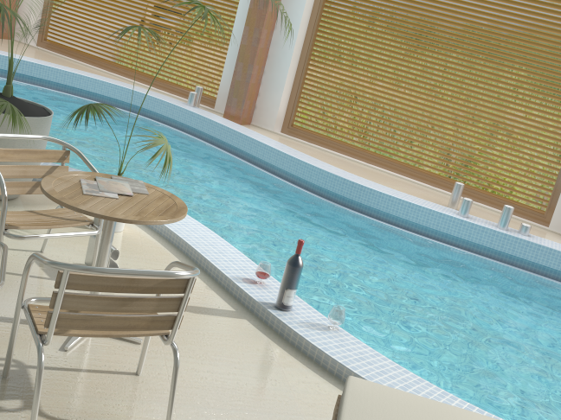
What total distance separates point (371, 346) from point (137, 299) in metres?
2.59

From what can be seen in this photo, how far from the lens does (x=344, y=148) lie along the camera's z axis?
34.6 ft

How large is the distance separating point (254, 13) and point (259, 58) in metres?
0.61

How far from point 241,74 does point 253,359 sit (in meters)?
7.15

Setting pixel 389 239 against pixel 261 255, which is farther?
pixel 389 239

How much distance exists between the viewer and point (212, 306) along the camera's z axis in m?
4.55

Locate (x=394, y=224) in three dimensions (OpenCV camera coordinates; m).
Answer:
(1.27, 0.16, 8.57)

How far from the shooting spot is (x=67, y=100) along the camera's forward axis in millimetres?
10693

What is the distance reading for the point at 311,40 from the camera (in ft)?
34.9

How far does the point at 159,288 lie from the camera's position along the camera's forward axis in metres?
3.01

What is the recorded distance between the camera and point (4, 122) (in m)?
5.07

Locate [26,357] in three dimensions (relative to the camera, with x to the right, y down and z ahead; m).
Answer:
(-1.14, 0.66, 3.50)

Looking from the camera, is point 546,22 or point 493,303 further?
point 546,22

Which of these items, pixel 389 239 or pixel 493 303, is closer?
pixel 493 303

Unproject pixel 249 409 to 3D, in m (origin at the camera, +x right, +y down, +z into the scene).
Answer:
(-0.14, 0.91, 3.55)

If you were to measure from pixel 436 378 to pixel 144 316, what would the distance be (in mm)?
2563

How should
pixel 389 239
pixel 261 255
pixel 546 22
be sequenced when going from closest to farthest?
pixel 261 255 → pixel 389 239 → pixel 546 22

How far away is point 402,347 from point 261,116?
6.13 m

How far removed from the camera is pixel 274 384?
3833 millimetres

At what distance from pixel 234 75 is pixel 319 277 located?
5145 mm

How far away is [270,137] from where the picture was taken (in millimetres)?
10414

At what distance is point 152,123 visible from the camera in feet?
35.0

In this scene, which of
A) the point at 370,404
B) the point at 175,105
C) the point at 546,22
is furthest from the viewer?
the point at 175,105
